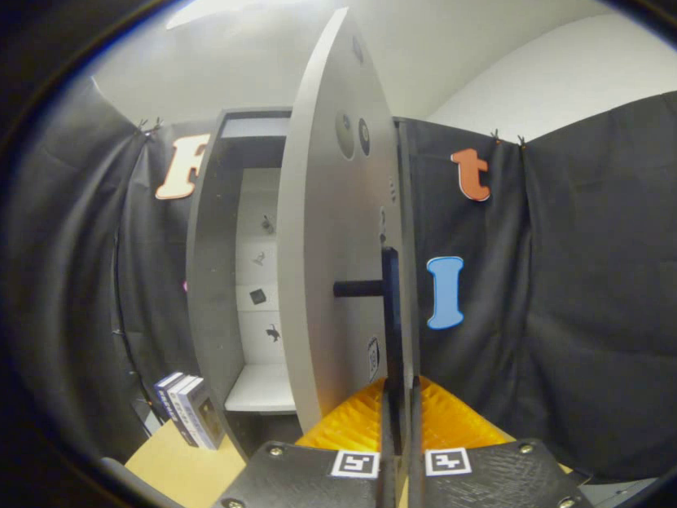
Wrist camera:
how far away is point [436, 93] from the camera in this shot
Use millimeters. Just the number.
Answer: 1987
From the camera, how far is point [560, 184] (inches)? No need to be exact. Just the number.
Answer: 33
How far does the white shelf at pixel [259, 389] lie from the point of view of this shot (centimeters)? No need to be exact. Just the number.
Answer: 47
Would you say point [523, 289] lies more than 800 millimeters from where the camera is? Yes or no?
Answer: Yes.
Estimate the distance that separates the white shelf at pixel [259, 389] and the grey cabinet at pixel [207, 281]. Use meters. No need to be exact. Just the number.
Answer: 0.26
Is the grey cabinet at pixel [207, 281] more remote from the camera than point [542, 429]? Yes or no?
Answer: No.
